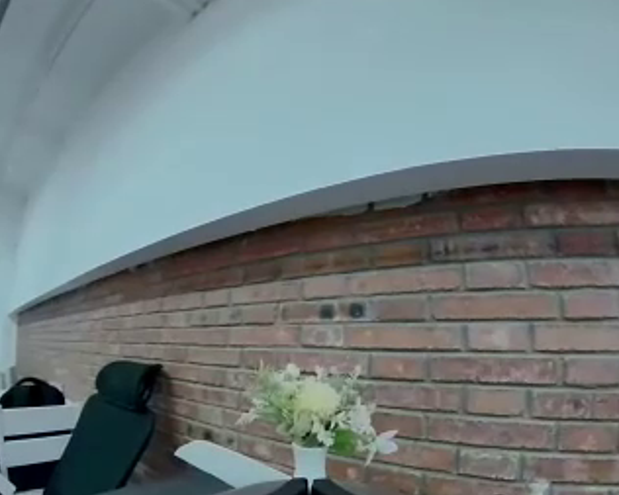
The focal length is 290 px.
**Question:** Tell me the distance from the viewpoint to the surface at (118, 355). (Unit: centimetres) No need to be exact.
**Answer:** Close to 110 cm.

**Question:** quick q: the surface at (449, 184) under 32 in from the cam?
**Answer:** yes

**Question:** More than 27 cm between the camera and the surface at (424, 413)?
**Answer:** yes

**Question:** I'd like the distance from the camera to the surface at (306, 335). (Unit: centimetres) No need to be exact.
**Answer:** About 67 cm.

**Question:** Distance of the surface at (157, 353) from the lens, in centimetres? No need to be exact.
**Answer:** The camera is 95 cm from the surface at (157, 353).

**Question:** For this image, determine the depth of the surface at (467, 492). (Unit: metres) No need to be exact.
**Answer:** Maybe 0.38 m.

